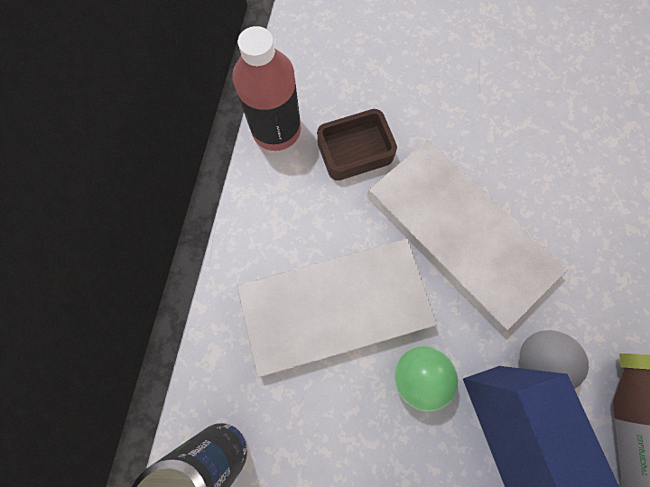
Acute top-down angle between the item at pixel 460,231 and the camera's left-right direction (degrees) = 49
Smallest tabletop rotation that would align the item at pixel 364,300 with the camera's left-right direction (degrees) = 16
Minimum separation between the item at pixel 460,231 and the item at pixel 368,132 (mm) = 11
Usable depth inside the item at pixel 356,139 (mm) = 18
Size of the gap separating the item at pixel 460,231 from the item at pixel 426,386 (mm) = 65
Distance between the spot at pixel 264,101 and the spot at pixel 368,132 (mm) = 142
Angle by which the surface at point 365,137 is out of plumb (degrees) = 90
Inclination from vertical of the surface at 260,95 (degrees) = 32
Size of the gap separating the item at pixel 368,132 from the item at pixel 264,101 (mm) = 23
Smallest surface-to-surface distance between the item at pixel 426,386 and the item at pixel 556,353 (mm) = 66
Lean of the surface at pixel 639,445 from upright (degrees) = 34
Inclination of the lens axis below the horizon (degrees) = 75
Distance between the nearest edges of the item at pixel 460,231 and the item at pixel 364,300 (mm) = 7
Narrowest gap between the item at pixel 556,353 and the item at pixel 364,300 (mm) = 82
